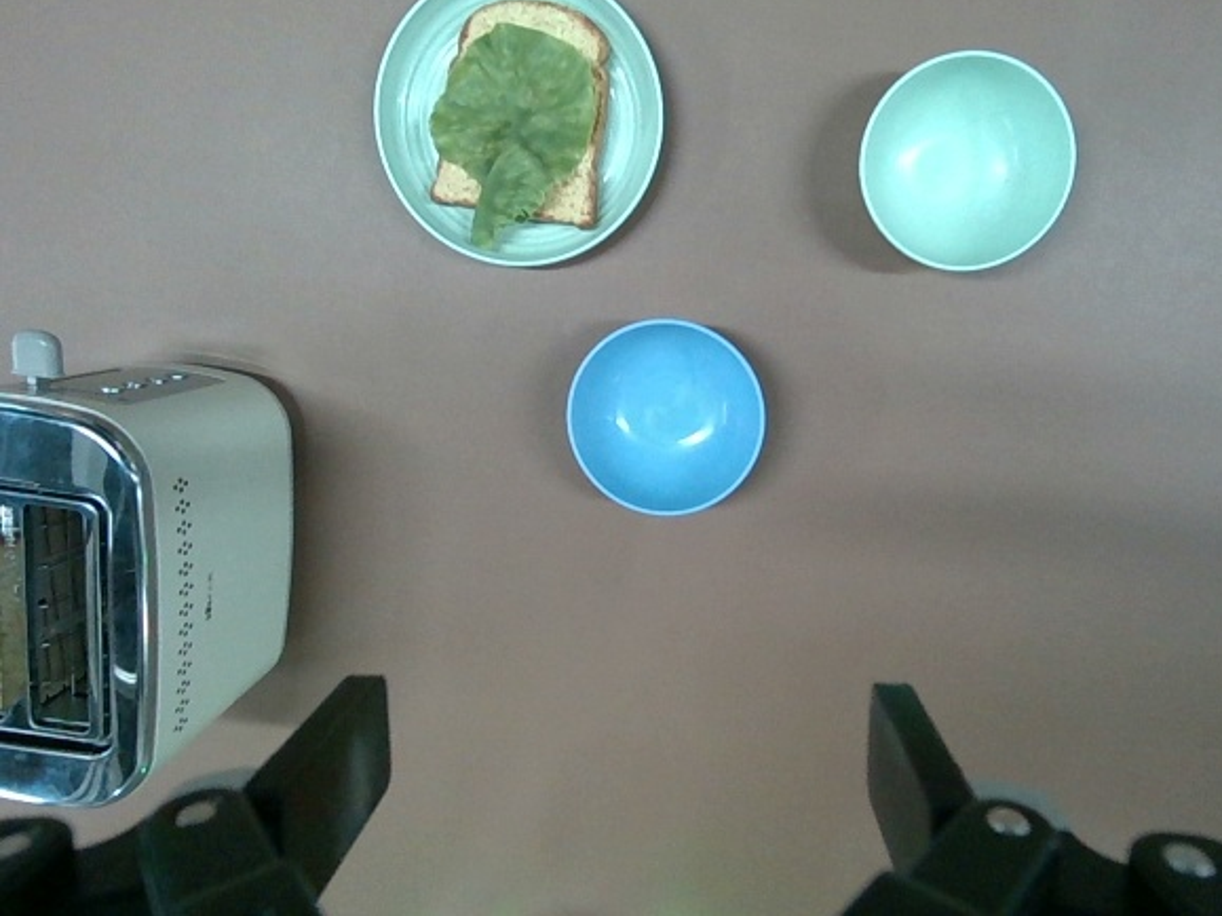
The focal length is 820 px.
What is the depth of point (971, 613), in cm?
62.3
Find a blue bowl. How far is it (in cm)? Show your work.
Pixel: (665, 416)
Edges: (566, 417), (767, 417)
Size in pixels = 767 − 566 = 201 px
Physical size ≈ 13.8 cm
Distance from the camera = focal length × physical size ÷ size in pixels = 820 × 13.8 ÷ 201 = 56.3 cm
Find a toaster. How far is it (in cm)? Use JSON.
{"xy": [140, 579], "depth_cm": 46.5}
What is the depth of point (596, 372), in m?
0.571
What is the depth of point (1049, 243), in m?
0.573
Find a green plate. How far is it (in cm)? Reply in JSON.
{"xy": [412, 62], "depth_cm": 56.2}
